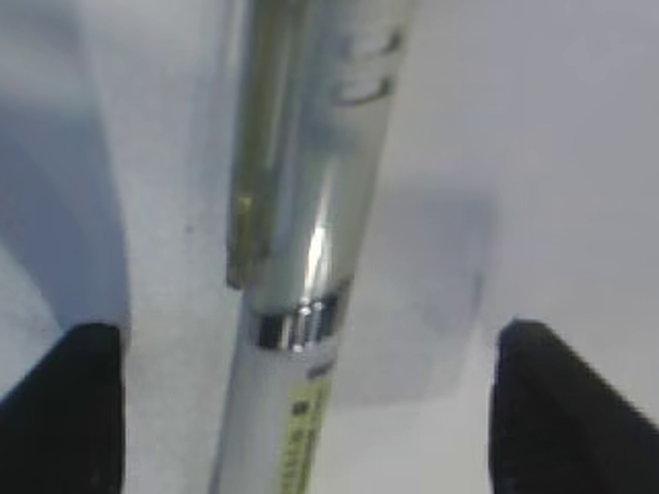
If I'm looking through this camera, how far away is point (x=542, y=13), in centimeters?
10.5
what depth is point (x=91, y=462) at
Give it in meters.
0.105
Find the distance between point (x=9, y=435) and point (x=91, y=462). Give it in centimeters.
1.4
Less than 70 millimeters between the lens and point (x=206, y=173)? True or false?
False
